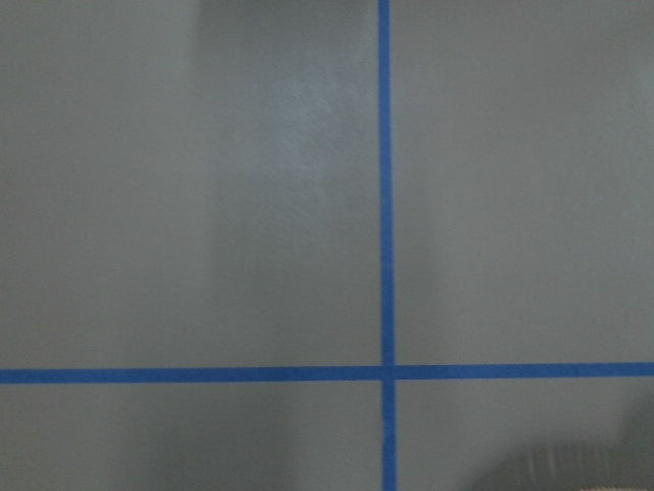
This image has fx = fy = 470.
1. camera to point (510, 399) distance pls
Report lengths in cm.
I'd estimate 33 cm.
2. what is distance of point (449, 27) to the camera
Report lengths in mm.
Close to 396 mm.
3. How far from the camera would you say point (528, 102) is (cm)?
Around 38 cm.
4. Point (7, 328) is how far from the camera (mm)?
Maybe 326 mm.
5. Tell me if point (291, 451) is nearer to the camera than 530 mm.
yes
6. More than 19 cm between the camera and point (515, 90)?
yes
